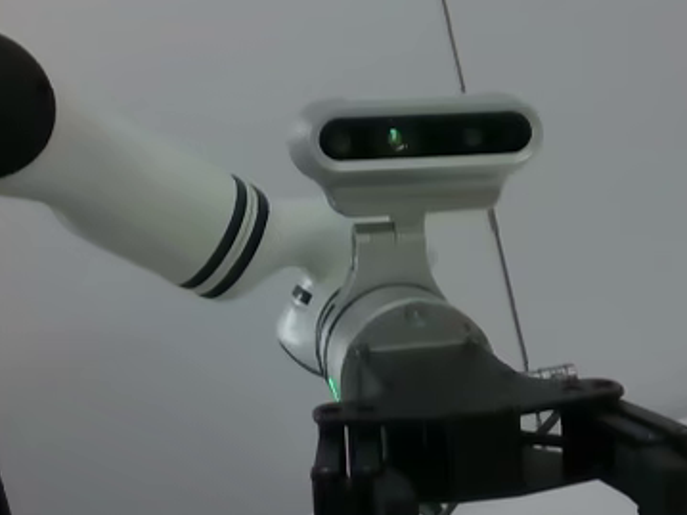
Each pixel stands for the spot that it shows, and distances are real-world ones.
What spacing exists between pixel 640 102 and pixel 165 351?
404 mm

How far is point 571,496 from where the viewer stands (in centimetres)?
78.2

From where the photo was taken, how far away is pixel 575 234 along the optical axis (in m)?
0.87

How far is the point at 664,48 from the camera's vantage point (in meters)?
0.86

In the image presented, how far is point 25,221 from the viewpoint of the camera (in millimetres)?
877

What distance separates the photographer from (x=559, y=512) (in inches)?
29.77

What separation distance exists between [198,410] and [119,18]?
11.69 inches

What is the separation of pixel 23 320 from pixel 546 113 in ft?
1.38

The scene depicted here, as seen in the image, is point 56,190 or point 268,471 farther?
point 268,471

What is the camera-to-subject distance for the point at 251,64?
861 mm

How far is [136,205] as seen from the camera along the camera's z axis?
0.53 m

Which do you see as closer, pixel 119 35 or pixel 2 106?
pixel 2 106

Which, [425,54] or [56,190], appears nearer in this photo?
[56,190]

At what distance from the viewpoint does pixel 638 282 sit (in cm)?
87.4

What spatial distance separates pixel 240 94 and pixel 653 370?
37.7 centimetres

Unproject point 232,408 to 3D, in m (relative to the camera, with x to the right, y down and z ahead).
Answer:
(-0.084, 0.115, 0.889)

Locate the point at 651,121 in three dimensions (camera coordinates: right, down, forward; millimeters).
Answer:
(233, -103, 863)

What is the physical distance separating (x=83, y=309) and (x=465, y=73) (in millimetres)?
336

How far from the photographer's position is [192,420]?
2.921 feet

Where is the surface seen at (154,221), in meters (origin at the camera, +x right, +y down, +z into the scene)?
(-0.085, -0.017, 0.531)

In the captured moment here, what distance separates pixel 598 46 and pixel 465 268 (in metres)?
0.19
